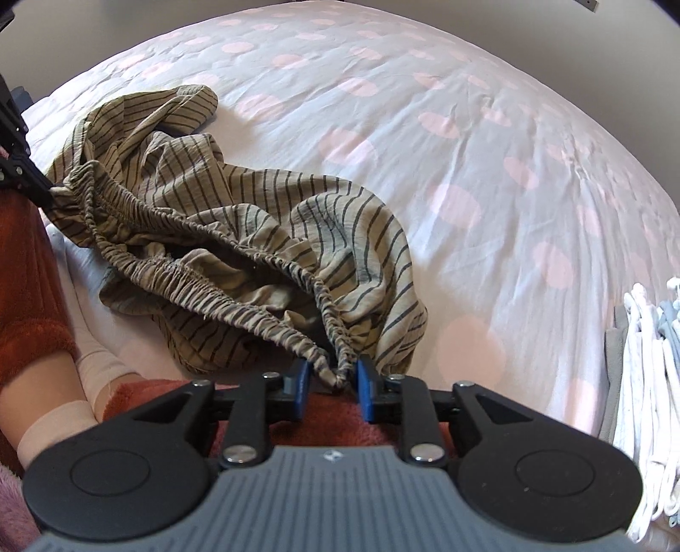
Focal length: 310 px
The Euclidean distance from the surface at <347, 57> to the surface at <307, 122> measures 286 mm.
Given the surface at <599, 332> and the surface at <153, 510>, the farther one from the lens is the surface at <599, 332>.
As for the surface at <347, 57> and the surface at <75, 161>, the farther away is the surface at <347, 57>.
The surface at <153, 510> and the surface at <541, 139> sit about 721 mm from each other.
